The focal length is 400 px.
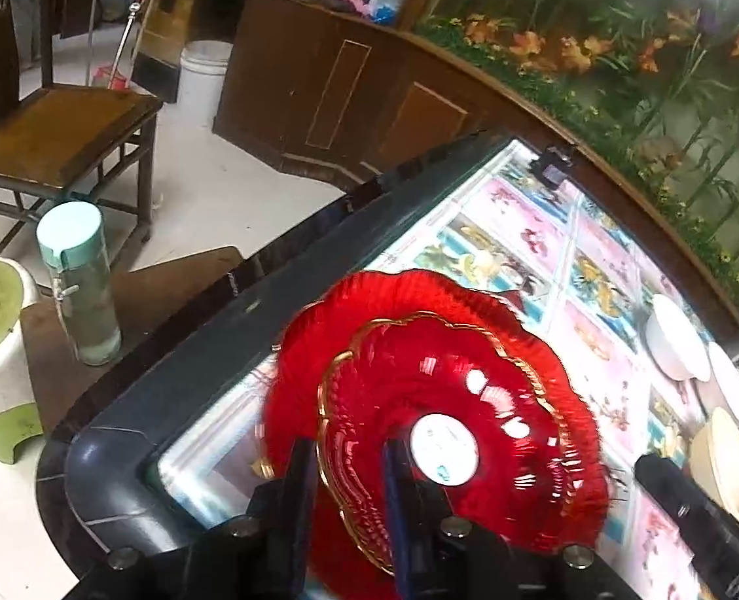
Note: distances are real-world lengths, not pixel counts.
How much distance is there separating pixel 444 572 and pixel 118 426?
0.155 meters

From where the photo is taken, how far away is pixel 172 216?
1.214 meters

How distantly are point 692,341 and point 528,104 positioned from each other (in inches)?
40.62

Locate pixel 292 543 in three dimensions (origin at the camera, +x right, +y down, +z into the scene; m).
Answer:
(-0.015, 0.049, 0.070)

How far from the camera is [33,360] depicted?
36.0cm

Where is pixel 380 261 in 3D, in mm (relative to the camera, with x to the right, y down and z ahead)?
(8, -29, 298)

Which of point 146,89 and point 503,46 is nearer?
point 503,46

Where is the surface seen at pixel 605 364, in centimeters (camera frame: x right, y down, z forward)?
(23.5, 5.7, 34.8)

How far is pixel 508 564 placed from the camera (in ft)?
0.198

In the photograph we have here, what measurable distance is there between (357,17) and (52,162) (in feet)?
3.561

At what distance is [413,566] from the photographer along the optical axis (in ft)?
0.218

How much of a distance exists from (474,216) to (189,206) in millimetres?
1152

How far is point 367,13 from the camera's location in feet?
3.826

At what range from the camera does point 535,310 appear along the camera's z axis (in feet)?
1.138

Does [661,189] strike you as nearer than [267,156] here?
Yes

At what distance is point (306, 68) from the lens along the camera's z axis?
1.269 meters

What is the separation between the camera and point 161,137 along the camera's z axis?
1477mm

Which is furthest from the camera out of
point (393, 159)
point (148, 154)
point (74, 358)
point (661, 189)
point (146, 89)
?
point (146, 89)

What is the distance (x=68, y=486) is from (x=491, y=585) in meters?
0.169

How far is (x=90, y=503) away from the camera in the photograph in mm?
123

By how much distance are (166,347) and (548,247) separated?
16.39 inches

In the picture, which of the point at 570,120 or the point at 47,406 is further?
the point at 570,120

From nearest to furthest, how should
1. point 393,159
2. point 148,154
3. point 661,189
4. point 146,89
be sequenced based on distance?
point 148,154 < point 661,189 < point 393,159 < point 146,89
